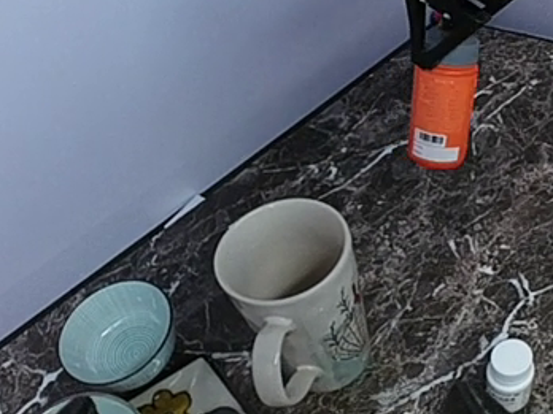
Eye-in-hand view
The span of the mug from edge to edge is 0.075 m.
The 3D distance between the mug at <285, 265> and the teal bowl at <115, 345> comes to 0.182 m.
